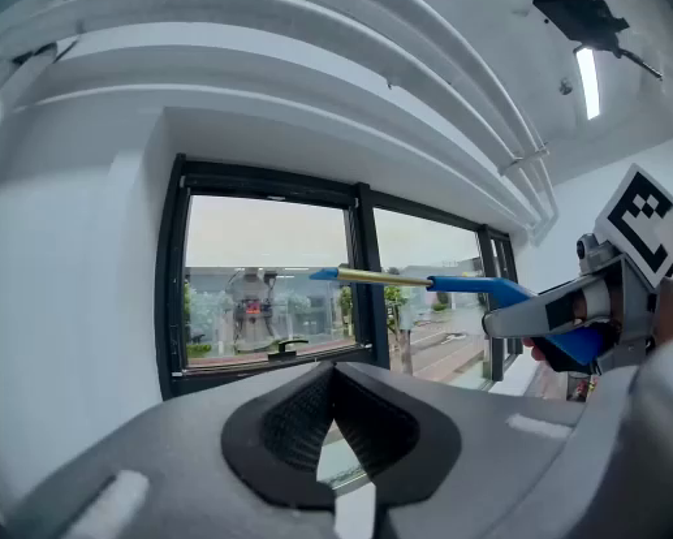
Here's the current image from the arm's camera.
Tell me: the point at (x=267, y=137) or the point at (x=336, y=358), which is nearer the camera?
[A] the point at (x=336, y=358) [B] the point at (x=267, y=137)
[B] the point at (x=267, y=137)
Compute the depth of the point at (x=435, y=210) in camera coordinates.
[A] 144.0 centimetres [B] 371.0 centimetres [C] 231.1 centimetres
[A] 144.0 centimetres
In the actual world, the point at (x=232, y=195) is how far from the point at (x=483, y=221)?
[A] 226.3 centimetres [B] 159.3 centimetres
[A] 226.3 centimetres
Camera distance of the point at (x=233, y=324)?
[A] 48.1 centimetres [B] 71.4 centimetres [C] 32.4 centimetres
[B] 71.4 centimetres
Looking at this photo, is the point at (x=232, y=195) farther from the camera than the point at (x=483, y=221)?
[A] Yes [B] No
[B] No
